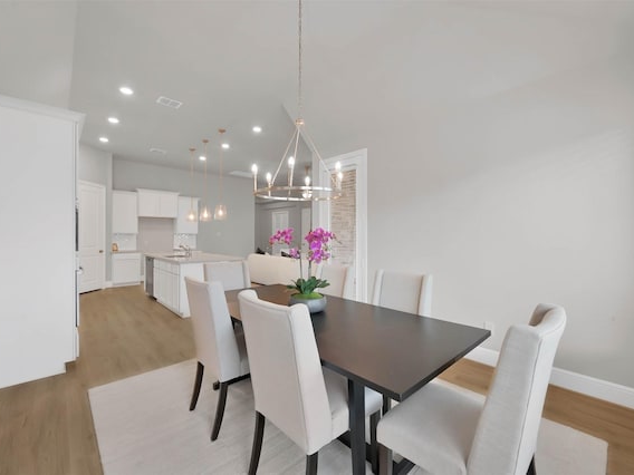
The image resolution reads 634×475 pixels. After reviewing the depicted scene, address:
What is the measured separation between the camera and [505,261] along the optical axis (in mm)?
2727

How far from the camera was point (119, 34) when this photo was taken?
2.79 m

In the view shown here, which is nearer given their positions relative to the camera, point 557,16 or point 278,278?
point 557,16

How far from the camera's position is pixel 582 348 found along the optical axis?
7.64ft

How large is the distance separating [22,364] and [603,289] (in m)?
4.90

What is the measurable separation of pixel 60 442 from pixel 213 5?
11.0ft

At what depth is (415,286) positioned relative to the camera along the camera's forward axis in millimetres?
2244

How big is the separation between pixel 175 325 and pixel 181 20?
3620mm

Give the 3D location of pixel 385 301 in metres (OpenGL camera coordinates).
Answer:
(0.57, -0.53, -2.39)

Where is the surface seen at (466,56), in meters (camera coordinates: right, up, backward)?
(1.34, 1.63, -2.56)

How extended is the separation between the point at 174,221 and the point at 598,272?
855 cm

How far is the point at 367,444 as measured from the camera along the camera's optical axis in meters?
1.74

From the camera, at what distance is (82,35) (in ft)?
9.21

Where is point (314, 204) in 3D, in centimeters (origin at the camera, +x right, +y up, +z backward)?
(-4, 52, -459)

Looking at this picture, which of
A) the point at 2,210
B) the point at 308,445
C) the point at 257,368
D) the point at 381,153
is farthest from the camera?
the point at 381,153

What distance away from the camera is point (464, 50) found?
2524mm

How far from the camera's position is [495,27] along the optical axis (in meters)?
2.29

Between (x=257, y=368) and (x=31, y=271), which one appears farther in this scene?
(x=31, y=271)

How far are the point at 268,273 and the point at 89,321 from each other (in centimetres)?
266

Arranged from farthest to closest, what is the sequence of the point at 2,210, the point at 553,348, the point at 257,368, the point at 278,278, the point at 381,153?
the point at 278,278
the point at 381,153
the point at 2,210
the point at 257,368
the point at 553,348

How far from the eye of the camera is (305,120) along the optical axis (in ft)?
14.0

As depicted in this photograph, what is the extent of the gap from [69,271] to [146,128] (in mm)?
3331

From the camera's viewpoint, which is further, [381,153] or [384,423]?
[381,153]
